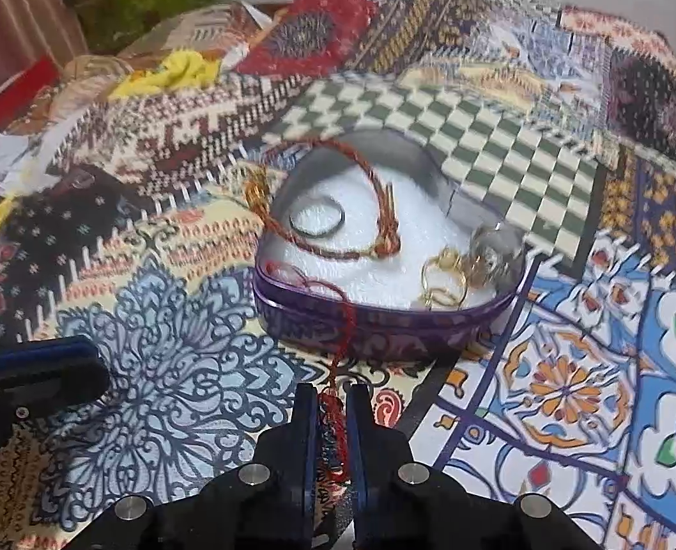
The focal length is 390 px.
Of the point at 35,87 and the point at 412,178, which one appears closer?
the point at 412,178

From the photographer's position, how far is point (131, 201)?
203 mm

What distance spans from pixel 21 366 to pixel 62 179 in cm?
17.9

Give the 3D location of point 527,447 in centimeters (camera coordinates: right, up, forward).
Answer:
(6.6, -5.8, 11.6)

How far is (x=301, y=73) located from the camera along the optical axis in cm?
47.4

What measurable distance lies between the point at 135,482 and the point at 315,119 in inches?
8.82

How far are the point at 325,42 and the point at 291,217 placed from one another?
46.4cm

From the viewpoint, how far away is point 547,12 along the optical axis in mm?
532

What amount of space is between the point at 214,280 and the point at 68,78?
100.5 centimetres

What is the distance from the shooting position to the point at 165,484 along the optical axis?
0.11m

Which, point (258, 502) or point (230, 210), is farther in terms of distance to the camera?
point (230, 210)

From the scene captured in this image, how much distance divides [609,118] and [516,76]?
147 mm

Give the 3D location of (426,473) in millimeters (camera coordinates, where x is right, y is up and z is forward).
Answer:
(19, -42, 75)

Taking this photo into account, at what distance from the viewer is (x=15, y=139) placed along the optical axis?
0.60 metres

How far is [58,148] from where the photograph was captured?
0.31m

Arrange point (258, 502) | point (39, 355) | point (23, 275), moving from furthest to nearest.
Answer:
1. point (23, 275)
2. point (39, 355)
3. point (258, 502)

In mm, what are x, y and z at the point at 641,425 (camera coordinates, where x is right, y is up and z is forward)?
(123, -57, 115)

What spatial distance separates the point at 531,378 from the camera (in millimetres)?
139

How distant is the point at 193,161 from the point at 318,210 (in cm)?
13.3

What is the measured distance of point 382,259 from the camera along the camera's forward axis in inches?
5.65

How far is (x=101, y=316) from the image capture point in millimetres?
159

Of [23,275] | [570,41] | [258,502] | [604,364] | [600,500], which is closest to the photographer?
[258,502]

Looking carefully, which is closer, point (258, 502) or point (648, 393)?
point (258, 502)
